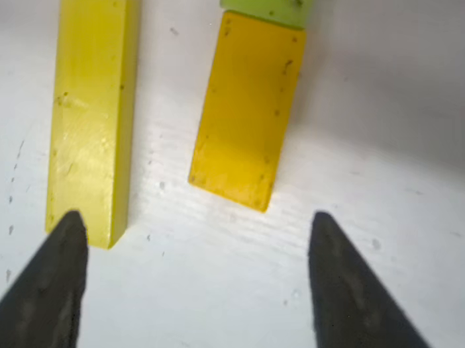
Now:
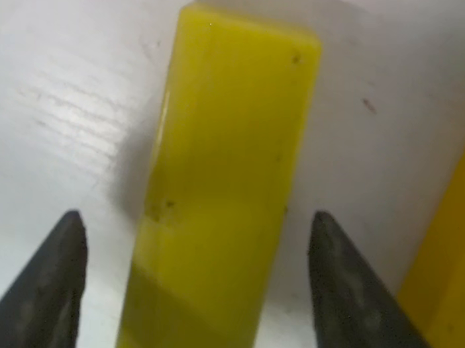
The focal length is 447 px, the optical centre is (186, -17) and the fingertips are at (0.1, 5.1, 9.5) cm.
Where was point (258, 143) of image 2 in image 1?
[104, 53]
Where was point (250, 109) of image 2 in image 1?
[98, 36]
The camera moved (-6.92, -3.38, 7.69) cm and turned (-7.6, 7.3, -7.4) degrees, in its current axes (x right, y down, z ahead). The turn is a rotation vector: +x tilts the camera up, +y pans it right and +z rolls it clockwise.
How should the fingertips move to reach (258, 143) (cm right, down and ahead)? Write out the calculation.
Match in image 1: (104, 53)
Lens distortion: small
Without the rotation = (104, 53) rotated by (7.6, -7.3, 7.4) degrees = (40, -21)
Shift in x = 40 − 258 = -218 px
Pixels from centre = 40 − 186 = -146 px
Depth = (focal length × move right − pixels from centre × move ahead) / shift = (447 × (-6.92) − (-146) × 7.69) / (-218) = (-3093.24 − (-1122.74)) / (-218) = -1970.5 / (-218) = 9.0 cm
Right of the camera ≈ 1.5 cm
Down from the camera ≈ 3.0 cm
From the fingertips = (right, down, depth) − fingertips = (1.5, 3.0, 9.0) − (0.1, 5.1, 9.5) = (1.4, -2.1, -0.5) cm
Would the fingertips close on that exact spot? no
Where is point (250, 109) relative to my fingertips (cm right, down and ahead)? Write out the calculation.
Match in image 1: (98, 36)
Lens distortion: small
Without the rotation = (98, 36) rotated by (7.6, -7.3, 7.4) degrees = (35, -39)
Shift in x = 35 − 250 = -215 px
Pixels from centre = 35 − 186 = -151 px
Depth = (focal length × move right − pixels from centre × move ahead) / shift = (447 × (-6.92) − (-151) × 7.69) / (-215) = (-3093.24 − (-1161.19)) / (-215) = -1932.05 / (-215) = 9.0 cm
Right of the camera = (x − centre x) × depth / focal length = (250 − 186) × 9.0 / 447 = 1.3 cm
Down from the camera = (y − centre y) × depth / focal length = (109 − (-17)) × 9.0 / 447 = 2.5 cm
From the fingertips = (right, down, depth) − fingertips = (1.3, 2.5, 9.0) − (0.1, 5.1, 9.5) = (1.2, -2.6, -0.5) cm
Would the fingertips close on that exact spot? no
